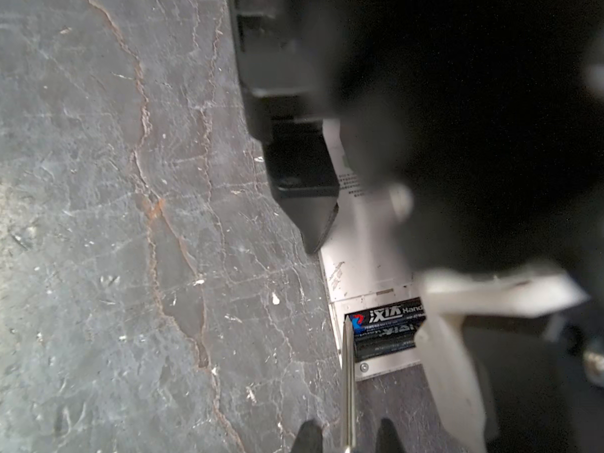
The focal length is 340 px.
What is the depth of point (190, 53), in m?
0.183
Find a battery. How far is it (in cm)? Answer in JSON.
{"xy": [385, 325], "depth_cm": 16.2}
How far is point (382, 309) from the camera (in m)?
0.166
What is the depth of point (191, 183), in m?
0.162
